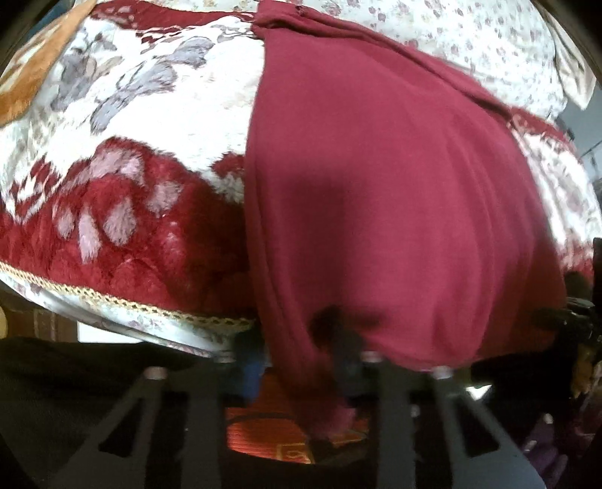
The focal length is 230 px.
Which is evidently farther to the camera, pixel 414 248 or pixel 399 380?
pixel 414 248

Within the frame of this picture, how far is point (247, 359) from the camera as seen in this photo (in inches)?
3.13

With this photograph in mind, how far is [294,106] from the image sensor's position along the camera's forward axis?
0.120 m

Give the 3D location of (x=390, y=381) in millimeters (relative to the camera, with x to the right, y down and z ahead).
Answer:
(31, 43, 64)

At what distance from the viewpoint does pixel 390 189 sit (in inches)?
4.65

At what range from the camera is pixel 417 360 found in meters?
0.112

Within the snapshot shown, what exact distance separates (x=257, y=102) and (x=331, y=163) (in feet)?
0.215

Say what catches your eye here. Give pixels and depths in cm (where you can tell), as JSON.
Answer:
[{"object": "orange-red patterned rug", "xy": [271, 433]}, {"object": "white flowered sheet", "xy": [470, 38]}, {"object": "maroon garment", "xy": [395, 188], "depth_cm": 11.9}, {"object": "plush red-and-white floral blanket", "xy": [132, 226], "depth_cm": 9.4}]

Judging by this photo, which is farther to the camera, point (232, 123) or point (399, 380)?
point (232, 123)

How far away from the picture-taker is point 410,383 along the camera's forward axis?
6.2 cm

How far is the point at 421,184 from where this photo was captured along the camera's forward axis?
124 millimetres

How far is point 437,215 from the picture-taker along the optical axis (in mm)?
124

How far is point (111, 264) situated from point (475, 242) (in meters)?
0.225

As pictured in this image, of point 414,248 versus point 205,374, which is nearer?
point 205,374

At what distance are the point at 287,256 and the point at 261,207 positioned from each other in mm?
26

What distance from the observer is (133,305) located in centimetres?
9.2

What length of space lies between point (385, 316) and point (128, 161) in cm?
16.0

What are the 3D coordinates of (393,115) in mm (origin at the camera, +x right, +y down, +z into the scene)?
(67, -96, 132)
